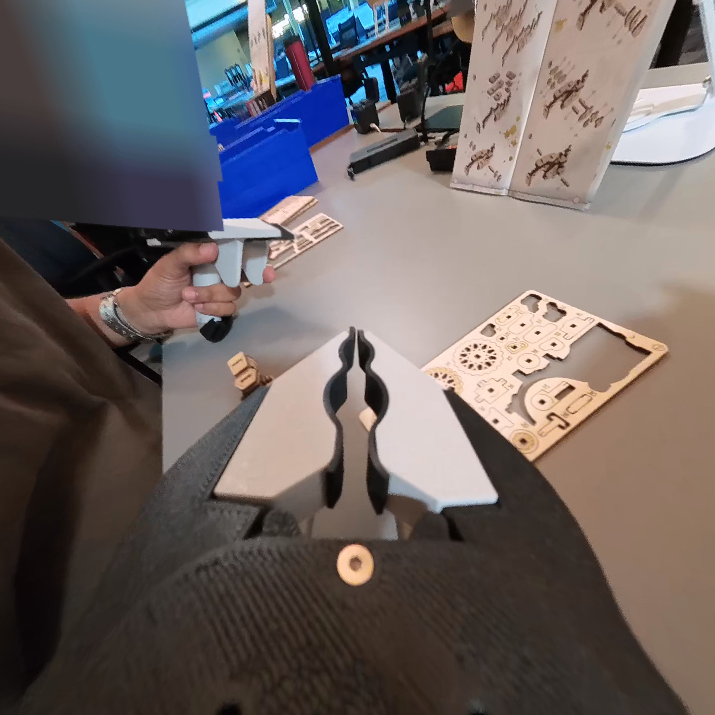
Question: What is the depth value of pixel column 709, row 199 in centimetres? Tell me briefly.
Answer: That's 23.2 centimeters.

Question: When you look at this picture and think about how far things are from the camera, which would you say is nearer, pixel column 312, row 385 or pixel column 555, row 38? Tell me briefly.
Answer: It's pixel column 312, row 385.

Question: More than 9.9 centimeters between the camera and pixel column 40, row 525? Reply YES or NO.
Answer: YES

